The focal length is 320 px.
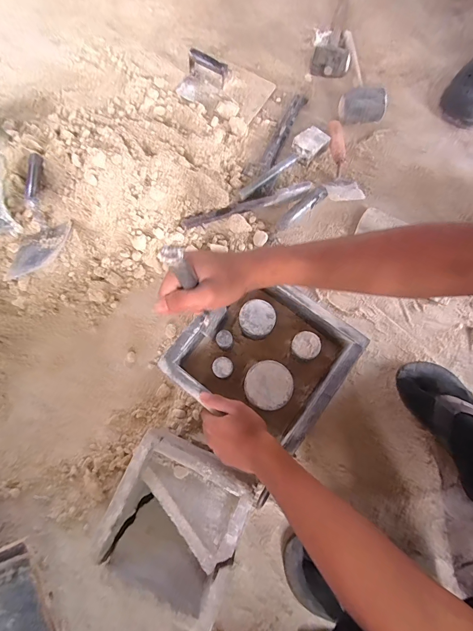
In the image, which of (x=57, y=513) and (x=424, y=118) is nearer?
(x=57, y=513)

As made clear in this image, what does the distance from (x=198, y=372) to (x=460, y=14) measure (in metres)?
1.140

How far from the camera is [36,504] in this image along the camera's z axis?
0.564m

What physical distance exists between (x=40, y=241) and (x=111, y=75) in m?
0.477

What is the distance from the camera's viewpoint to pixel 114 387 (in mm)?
618

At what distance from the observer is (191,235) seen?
678 millimetres

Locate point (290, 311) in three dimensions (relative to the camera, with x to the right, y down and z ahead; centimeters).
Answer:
(9.8, -0.8, 59.2)

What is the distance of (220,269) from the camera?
342mm

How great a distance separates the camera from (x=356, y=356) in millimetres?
512

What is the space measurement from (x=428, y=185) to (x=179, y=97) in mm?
626

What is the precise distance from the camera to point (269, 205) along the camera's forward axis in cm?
72.2

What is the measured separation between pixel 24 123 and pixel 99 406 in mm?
660

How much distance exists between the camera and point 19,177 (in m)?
0.644

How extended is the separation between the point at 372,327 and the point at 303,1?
91.0 cm

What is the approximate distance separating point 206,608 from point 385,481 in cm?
35.0

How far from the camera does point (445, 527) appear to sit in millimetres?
561

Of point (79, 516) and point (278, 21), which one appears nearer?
point (79, 516)

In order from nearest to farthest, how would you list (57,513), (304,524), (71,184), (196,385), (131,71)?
(304,524), (196,385), (57,513), (71,184), (131,71)

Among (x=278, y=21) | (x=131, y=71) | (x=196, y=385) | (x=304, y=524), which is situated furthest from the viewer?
(x=278, y=21)

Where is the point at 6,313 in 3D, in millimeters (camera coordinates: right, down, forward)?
(-453, -4, 639)

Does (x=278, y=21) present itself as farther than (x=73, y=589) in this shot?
Yes

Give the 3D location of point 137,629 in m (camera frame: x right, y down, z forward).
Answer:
(-0.164, 0.520, 0.537)

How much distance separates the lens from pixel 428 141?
78.3 cm
